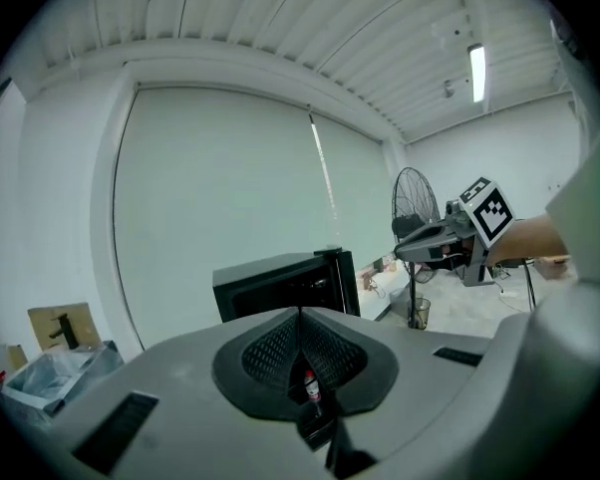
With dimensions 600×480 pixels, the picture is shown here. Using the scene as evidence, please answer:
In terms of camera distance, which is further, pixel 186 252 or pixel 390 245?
pixel 390 245

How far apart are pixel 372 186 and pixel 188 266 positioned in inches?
87.96

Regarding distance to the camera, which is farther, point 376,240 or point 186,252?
point 376,240

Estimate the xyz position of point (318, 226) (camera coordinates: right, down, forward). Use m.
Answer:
(0.165, -0.120, 1.330)

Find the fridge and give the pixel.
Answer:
[273, 284]

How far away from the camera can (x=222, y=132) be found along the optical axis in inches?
35.05

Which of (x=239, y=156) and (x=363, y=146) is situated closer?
(x=239, y=156)

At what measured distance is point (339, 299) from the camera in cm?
47.2

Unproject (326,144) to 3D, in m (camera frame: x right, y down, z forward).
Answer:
(0.298, -1.050, 1.478)

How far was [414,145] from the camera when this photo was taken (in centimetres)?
252.4

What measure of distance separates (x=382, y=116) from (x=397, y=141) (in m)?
0.741

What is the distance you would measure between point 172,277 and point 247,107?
1444 mm

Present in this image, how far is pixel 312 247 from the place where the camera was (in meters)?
1.278

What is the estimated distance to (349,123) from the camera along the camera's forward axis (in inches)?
70.10

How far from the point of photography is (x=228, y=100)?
901 millimetres

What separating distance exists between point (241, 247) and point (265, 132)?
0.973m

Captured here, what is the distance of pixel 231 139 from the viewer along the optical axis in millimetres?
928

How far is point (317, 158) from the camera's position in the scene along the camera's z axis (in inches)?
54.41
